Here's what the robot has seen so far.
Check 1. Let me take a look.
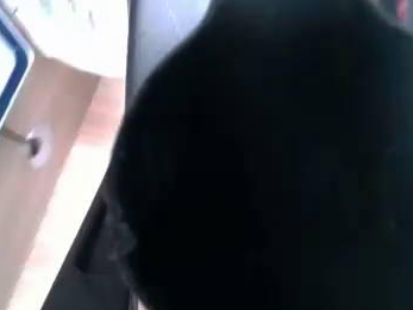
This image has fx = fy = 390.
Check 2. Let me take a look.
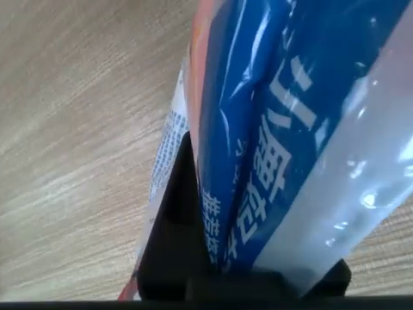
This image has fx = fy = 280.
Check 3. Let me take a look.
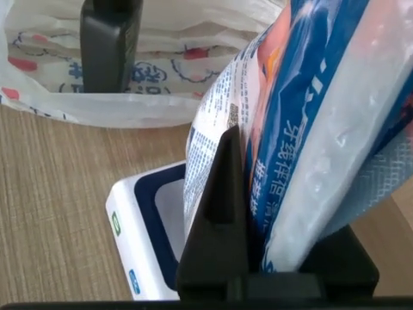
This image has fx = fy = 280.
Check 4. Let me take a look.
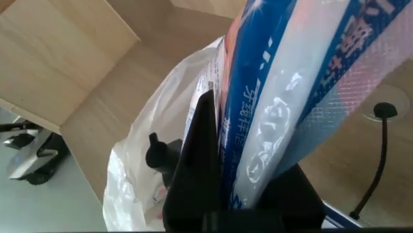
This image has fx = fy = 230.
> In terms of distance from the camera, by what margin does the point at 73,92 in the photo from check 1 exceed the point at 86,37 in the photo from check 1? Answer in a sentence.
Behind the point at 86,37 in the photo from check 1, at a greater camera distance, sits the point at 73,92 in the photo from check 1, by 0.094 m.
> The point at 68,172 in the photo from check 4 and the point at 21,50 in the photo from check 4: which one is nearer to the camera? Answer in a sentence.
Looking at the point at 68,172 in the photo from check 4 and the point at 21,50 in the photo from check 4, what sits nearer the lens is the point at 21,50 in the photo from check 4.
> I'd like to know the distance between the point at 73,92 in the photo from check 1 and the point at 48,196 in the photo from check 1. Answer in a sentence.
The point at 73,92 in the photo from check 1 and the point at 48,196 in the photo from check 1 are 0.154 m apart.
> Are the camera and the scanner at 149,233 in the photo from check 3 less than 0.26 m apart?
Yes.
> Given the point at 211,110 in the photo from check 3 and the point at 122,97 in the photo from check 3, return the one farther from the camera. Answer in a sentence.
Comparing the point at 211,110 in the photo from check 3 with the point at 122,97 in the photo from check 3, the object at greater depth is the point at 122,97 in the photo from check 3.
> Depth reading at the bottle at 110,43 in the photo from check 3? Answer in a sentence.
Looking through the camera, the bottle at 110,43 in the photo from check 3 is about 0.248 m away.
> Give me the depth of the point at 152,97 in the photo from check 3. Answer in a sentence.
The distance between the lens and the point at 152,97 in the photo from check 3 is 0.264 m.
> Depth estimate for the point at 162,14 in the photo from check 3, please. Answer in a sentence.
From where the picture was taken, the point at 162,14 in the photo from check 3 is about 0.364 m away.
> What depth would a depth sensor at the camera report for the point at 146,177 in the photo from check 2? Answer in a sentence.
The picture puts the point at 146,177 in the photo from check 2 at a depth of 0.202 m.
